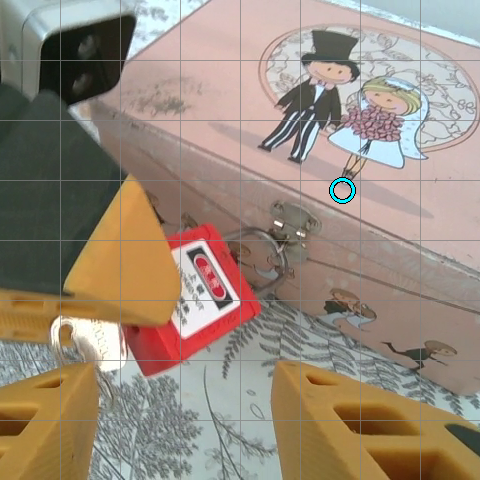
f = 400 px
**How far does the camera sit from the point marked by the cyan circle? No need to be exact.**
17 cm

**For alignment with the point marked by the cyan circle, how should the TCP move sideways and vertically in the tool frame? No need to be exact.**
right 7 cm; up 2 cm

